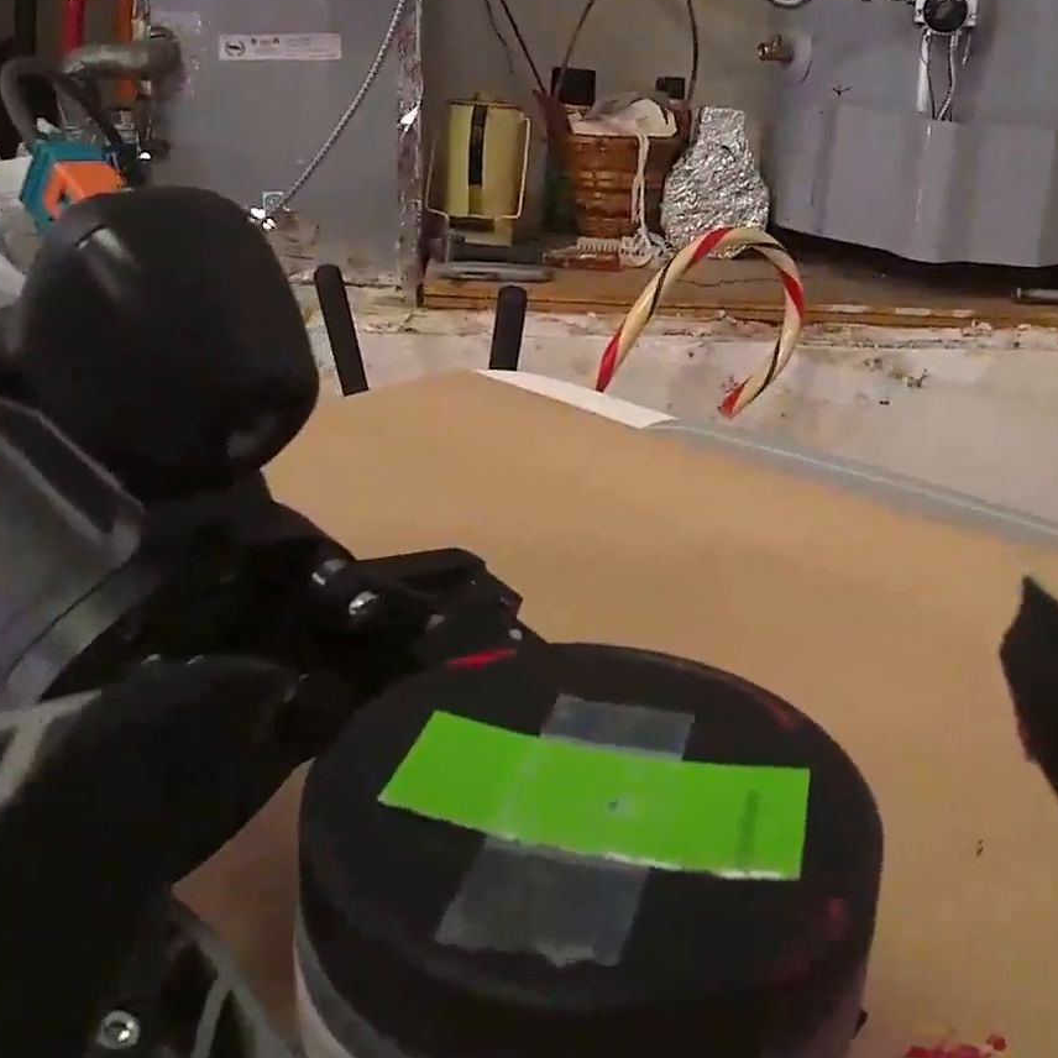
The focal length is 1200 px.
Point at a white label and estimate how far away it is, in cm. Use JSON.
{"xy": [276, 42], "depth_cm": 149.2}
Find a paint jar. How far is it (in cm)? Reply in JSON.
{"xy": [584, 936], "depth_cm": 12.0}
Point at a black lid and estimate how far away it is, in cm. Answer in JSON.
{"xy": [726, 969], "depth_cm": 11.9}
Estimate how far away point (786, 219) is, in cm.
175.1
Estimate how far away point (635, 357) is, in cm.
140.4
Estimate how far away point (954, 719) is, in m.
0.309
